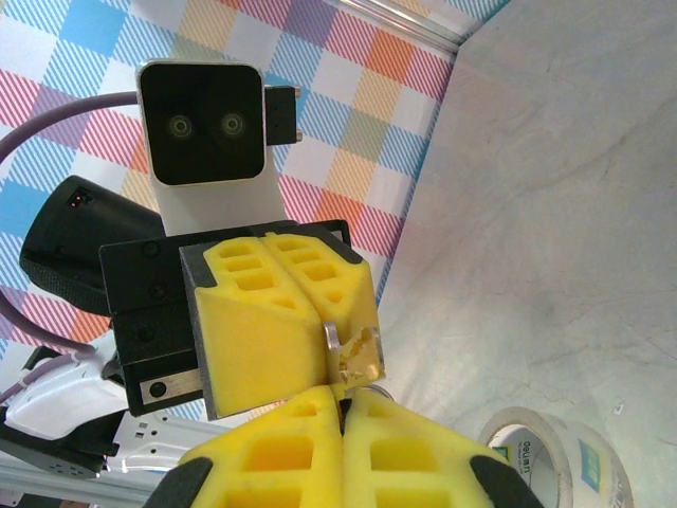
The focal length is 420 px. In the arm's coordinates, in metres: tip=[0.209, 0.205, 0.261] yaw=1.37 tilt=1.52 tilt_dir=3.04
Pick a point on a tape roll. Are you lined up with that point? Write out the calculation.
Tape roll: pixel (565, 460)
Where the gripper would land if lowered straight down: (340, 412)
Error right in the picture ~ -0.100 m (measured parallel to the ground, though from here the point appears right of the landing spot)
Error up in the picture ~ 0.093 m (measured parallel to the ground, though from here the point appears below the landing spot)
Picture right, in the arm's axes = (cos(yaw), sin(yaw)) = (cos(1.37), sin(1.37)) = (0.199, 0.980)
Picture up, in the arm's axes = (-sin(yaw), cos(yaw)) = (-0.980, 0.199)
Move = error right * picture right + error up * picture up = -0.100 * (0.199, 0.980) + 0.093 * (-0.980, 0.199) = (-0.111, -0.079) m
Target = tip + move = (0.209, 0.205) + (-0.111, -0.079) = (0.098, 0.126) m
Length of the move = sqrt((-0.111)**2 + (-0.079)**2) = 0.136 m
Lined up (within 0.02 m)? 0.136 >= 0.02, so no
